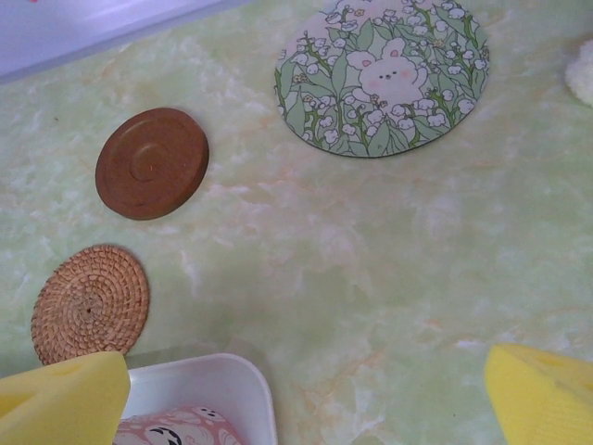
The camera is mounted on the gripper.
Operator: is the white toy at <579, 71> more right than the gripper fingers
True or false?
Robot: true
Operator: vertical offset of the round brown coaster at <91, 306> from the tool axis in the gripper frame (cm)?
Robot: down: 11.3 cm
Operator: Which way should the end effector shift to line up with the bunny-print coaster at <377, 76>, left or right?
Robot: right
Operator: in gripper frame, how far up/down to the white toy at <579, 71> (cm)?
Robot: up: 6.4 cm
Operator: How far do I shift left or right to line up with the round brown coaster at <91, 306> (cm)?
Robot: left: 17.2 cm
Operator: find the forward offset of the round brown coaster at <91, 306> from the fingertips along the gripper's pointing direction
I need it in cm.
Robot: about 16.8 cm
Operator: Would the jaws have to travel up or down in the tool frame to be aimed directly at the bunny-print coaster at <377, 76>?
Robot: up
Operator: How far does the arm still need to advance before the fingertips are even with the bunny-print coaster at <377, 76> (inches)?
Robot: about 10.3 in
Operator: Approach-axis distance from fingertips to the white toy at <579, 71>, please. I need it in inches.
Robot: about 7.9 in
